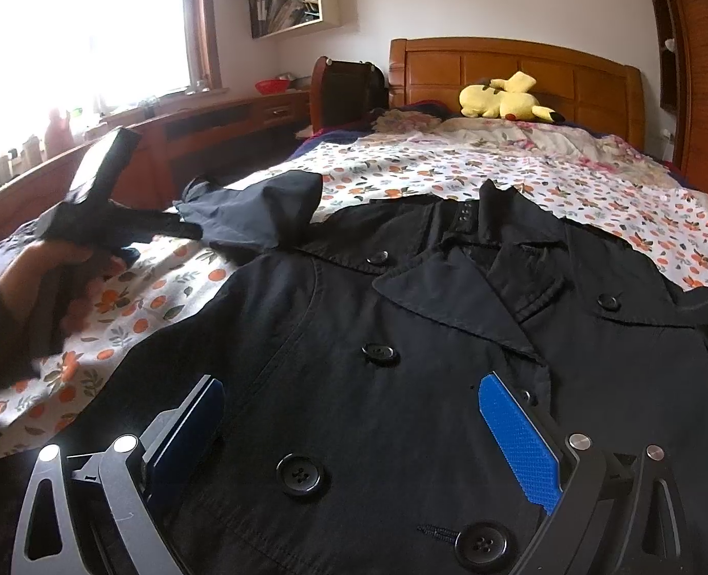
The distance between the lens and the spot at <245, 476> is 13.5 cm.
The real-world distance between the spot at <438, 115> and the spot at <503, 281> is approximately 144.4 cm.
In camera coordinates, the spot at <503, 281> has a depth of 26.9 cm.
Seen from the camera, the spot at <438, 115> lies at a depth of 138.6 cm.
Between the spot at <261, 277> and the spot at <217, 91>, the object deeper in the scene is the spot at <217, 91>.
A string stretched from the spot at <217, 91> to the spot at <180, 123> would measure 69.8 cm.
Along the optical axis, the spot at <180, 123> is offset behind the spot at <516, 378> by 84.7 cm.
The actual distance between the spot at <245, 476> and the spot at <261, 277> is close to 18.0 cm.
